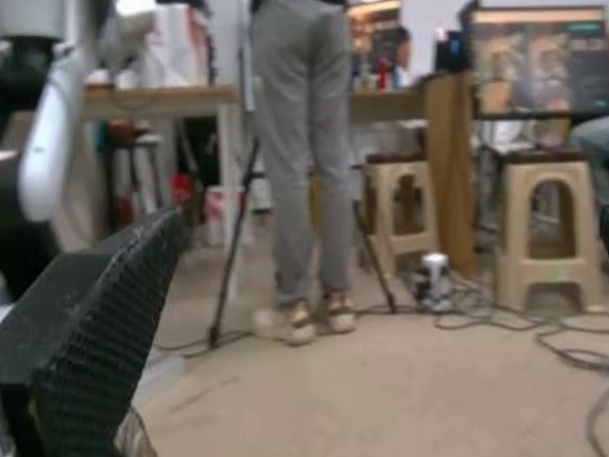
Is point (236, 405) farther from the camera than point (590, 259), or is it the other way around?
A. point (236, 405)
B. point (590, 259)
B. point (590, 259)
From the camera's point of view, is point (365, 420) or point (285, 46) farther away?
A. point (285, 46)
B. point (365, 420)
A. point (285, 46)
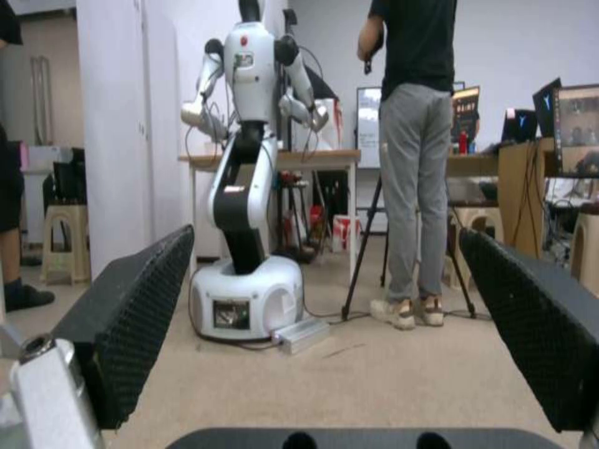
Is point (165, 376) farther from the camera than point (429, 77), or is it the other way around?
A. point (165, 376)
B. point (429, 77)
B. point (429, 77)
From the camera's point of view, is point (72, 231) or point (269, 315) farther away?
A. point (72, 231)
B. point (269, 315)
A. point (72, 231)
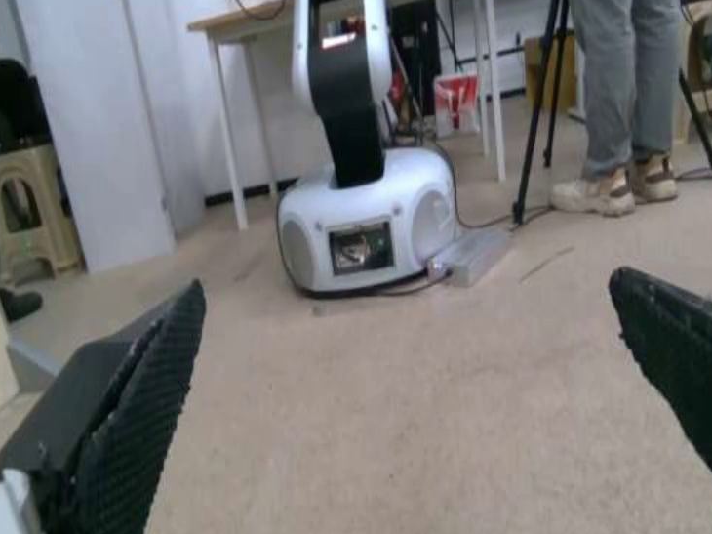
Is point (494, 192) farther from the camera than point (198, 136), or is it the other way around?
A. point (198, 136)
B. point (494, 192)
A. point (198, 136)
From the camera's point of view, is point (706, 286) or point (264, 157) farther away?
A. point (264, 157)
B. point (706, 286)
A. point (264, 157)
